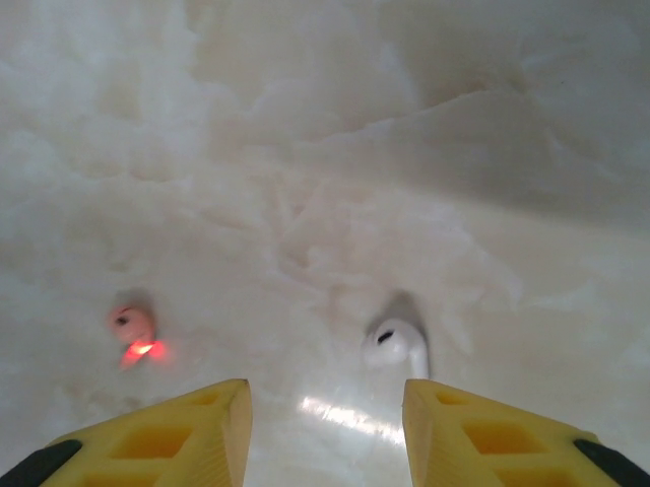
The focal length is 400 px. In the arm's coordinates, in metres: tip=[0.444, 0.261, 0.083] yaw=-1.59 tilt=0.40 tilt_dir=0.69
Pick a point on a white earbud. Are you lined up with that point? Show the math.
White earbud: at (396, 342)
Spot straight below the gripper: (371, 313)
Error right in the image ≈ 0.009 m
Error up in the image ≈ -0.011 m
Image right, in the arm's axes = (cos(yaw), sin(yaw)) = (cos(-1.59), sin(-1.59)) = (-0.019, -1.000)
Image up, in the arm's axes = (-sin(yaw), cos(yaw)) = (1.000, -0.019)
Move = error right × image right + error up × image up = 0.009 × (-0.019, -1.000) + (-0.011) × (1.000, -0.019) = (-0.011, -0.009) m
Target = tip + move = (0.444, 0.261) + (-0.011, -0.009) = (0.433, 0.252) m
Distance to move = √((-0.011)² + (-0.009)²) = 0.014 m
Lined up (within 0.02 m)? 0.014 < 0.02, so yes
